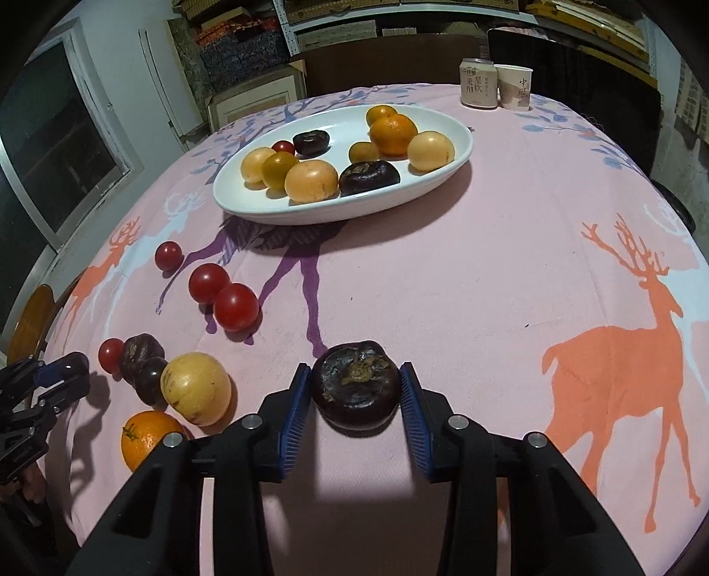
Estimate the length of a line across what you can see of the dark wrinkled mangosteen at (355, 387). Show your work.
True size ~ 3.9 cm
Edge pixels: (349, 342), (362, 431)
Size in the image = sqrt((362 - 349)**2 + (431 - 342)**2) = 90 px
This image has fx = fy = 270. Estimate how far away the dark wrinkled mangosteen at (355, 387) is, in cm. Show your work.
Distance = focal length * true size / size in the image = 270 * 3.9 / 90 = 11.7 cm
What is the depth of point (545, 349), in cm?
11.5
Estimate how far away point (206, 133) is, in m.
1.259
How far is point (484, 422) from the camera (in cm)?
10.4
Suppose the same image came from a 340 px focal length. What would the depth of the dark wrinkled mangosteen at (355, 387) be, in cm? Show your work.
Distance = focal length * true size / size in the image = 340 * 3.9 / 90 = 14.7 cm
